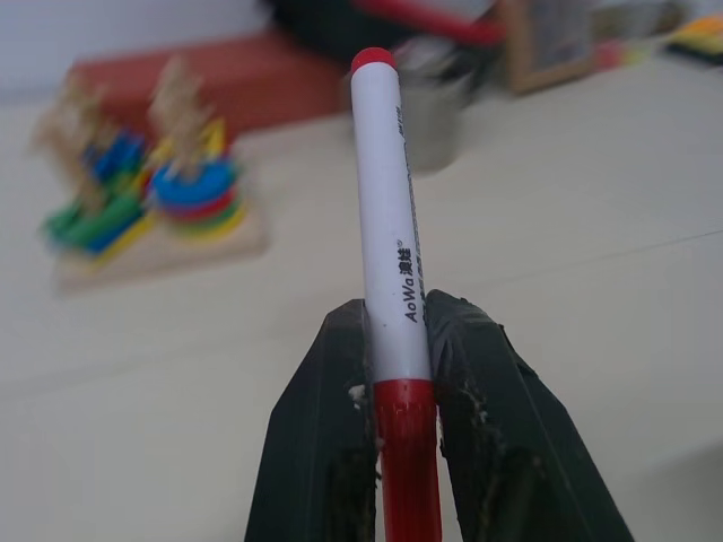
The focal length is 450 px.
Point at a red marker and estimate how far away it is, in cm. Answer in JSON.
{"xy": [404, 405], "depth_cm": 8.2}
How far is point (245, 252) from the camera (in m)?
0.326
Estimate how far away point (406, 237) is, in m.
0.100
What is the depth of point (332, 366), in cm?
7.4
